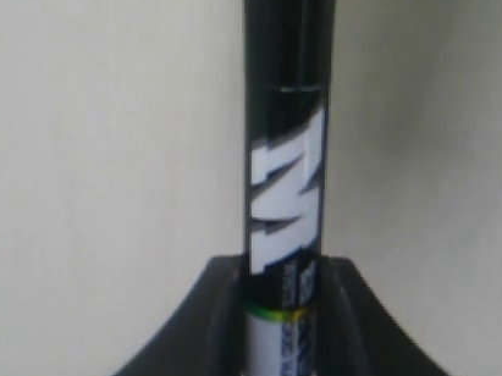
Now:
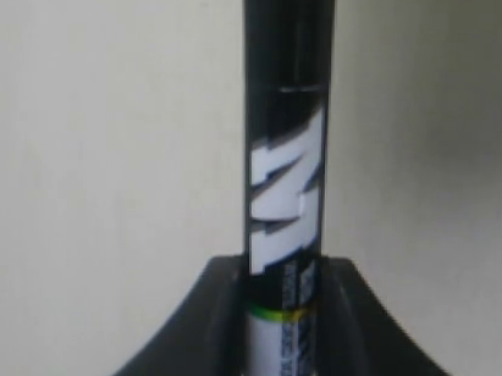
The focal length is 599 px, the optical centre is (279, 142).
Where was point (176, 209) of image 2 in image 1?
[136, 124]
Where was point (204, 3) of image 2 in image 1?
out of view
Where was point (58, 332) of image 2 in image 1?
out of view
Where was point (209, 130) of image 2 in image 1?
[169, 19]
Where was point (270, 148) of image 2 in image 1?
moved
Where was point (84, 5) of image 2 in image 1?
out of view
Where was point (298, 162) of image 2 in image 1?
moved
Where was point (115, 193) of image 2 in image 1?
[58, 121]
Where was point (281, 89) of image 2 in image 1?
moved
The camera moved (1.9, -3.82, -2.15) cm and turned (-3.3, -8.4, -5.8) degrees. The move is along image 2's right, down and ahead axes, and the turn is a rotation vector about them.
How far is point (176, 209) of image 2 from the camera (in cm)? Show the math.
In image 1: (136, 124)
Lens distortion: small
Corrected for the turn = (136, 124) rotated by (3.3, 8.4, 5.8) degrees = (230, 80)
Parallax in y = 80 − 209 = -129 px
Pixels from centre = 80 − 142 = -62 px
Depth = (focal length × move down − pixels from centre × move ahead) ÷ parallax = (599 × (-3.82) − (-62) × (-2.15)) ÷ (-129) = (-2288.18 − 133.3) ÷ (-129) = -2421.48 ÷ (-129) = 18.8 cm
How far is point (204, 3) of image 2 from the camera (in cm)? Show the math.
In image 1: out of view, so can't triangulate
Depth by eye ≈ 16.7 cm
